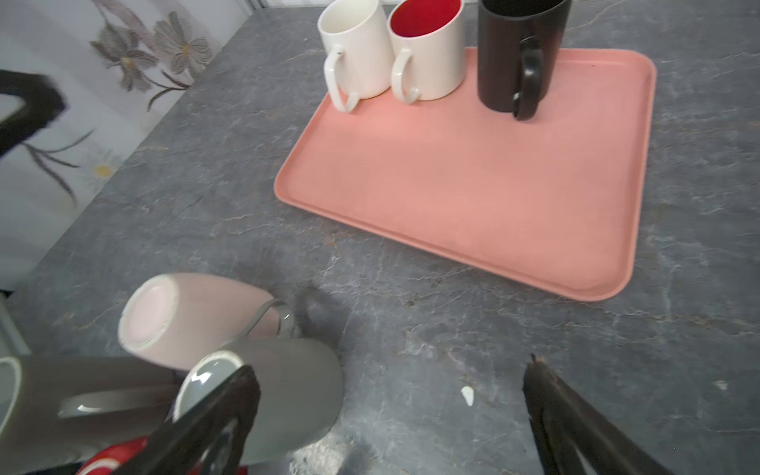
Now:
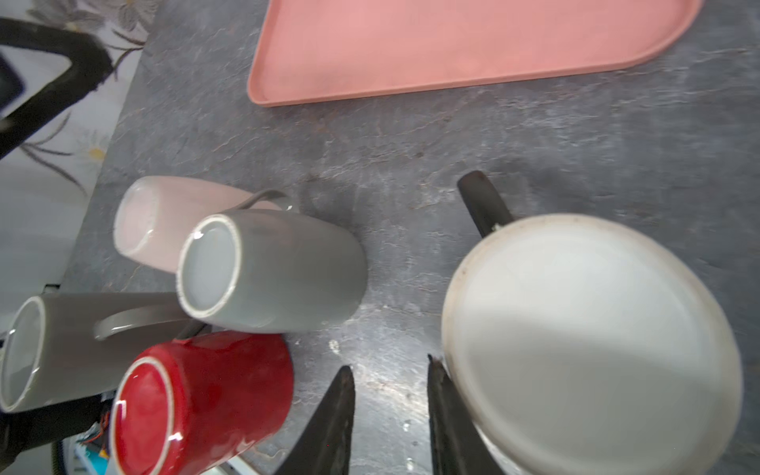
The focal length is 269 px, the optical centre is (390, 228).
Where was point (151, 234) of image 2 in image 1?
[160, 339]
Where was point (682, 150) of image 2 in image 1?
[609, 383]
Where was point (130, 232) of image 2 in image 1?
[138, 328]
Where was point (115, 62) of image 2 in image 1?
[153, 96]
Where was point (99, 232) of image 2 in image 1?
[77, 253]
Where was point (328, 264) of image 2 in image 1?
[312, 400]
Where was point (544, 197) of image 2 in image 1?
[504, 384]
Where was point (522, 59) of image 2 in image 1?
[504, 256]
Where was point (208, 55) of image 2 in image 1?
[245, 128]
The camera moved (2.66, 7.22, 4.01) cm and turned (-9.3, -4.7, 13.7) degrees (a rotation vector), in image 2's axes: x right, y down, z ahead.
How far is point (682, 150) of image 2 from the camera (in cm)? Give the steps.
In image 1: (609, 383)
Lens distortion: small, but non-square pixels can throw off triangulation
Depth by eye ≈ 14.9 cm
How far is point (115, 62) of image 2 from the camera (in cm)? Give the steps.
In image 1: (153, 96)
Lens distortion: small, but non-square pixels can throw off triangulation
Depth by eye ≈ 51.2 cm
